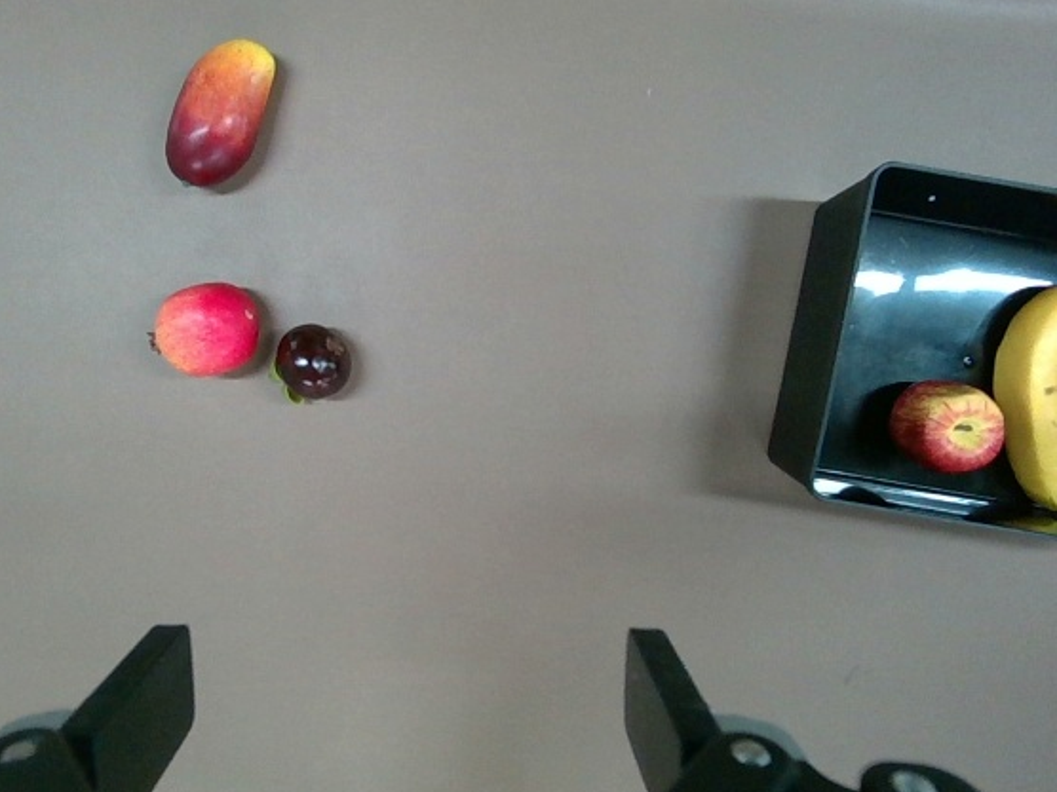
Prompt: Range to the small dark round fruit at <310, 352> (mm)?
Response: 574 mm.

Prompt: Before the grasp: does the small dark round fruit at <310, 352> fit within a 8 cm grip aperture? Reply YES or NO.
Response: YES.

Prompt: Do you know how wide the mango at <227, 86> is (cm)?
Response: 6.4 cm.

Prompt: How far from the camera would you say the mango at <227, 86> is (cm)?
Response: 55.9 cm.

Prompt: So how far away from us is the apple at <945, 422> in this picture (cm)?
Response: 55.1 cm.

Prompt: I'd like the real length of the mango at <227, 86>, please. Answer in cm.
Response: 11.7 cm.

